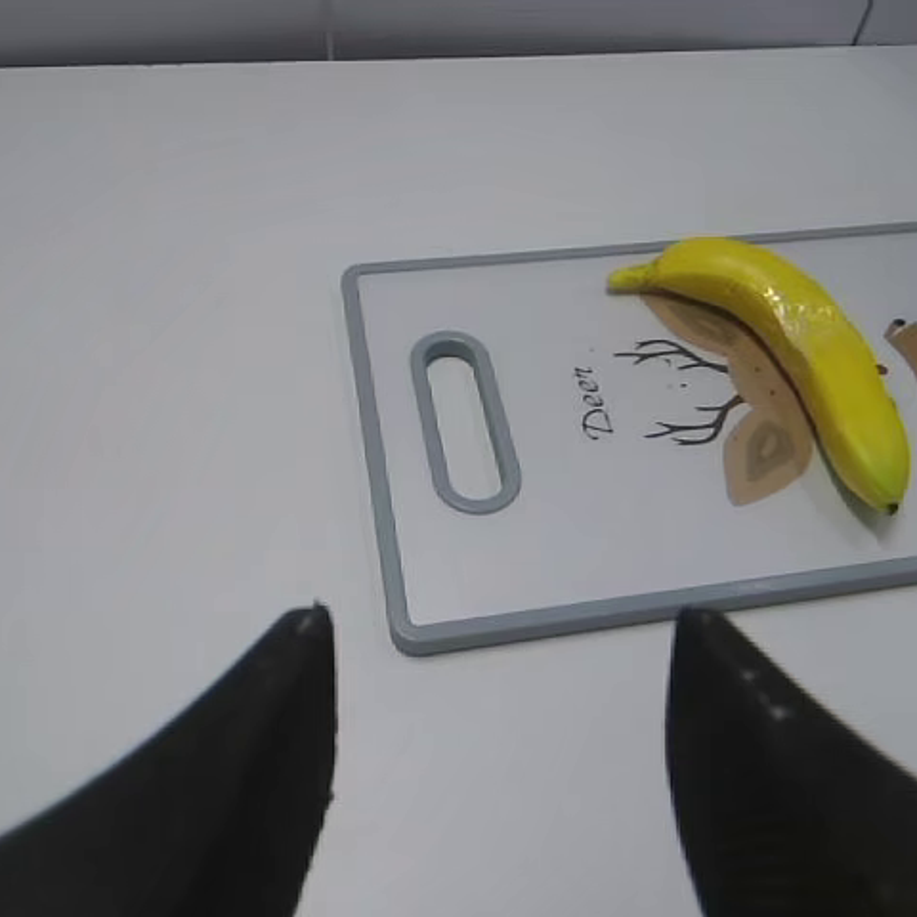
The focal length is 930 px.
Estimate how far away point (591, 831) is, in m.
0.34
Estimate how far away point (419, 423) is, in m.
0.45
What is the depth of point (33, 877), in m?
0.07
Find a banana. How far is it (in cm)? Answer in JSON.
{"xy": [740, 277], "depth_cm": 48.0}
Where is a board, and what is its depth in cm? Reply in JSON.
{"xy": [663, 482], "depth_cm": 43.2}
